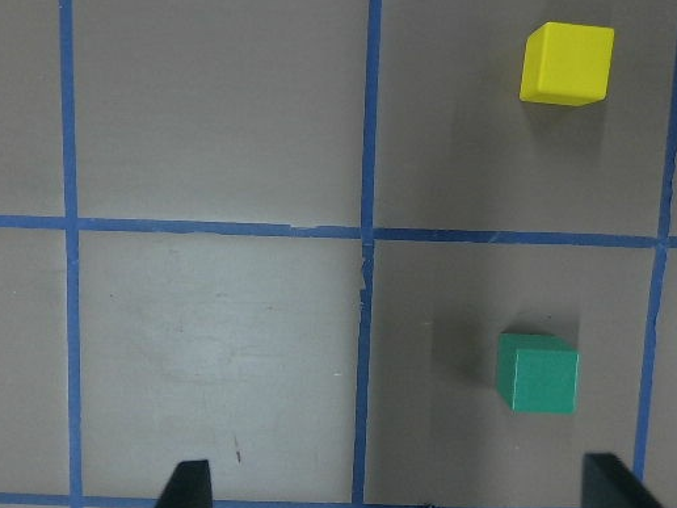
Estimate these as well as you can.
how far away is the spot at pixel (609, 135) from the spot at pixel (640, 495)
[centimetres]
41.9cm
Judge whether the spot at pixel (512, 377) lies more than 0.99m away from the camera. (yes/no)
no
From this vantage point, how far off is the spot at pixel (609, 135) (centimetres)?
48.3cm
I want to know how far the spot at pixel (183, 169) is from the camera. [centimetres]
48.6cm
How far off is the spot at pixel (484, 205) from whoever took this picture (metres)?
0.490m
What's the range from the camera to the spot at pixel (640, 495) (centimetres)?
12.2cm
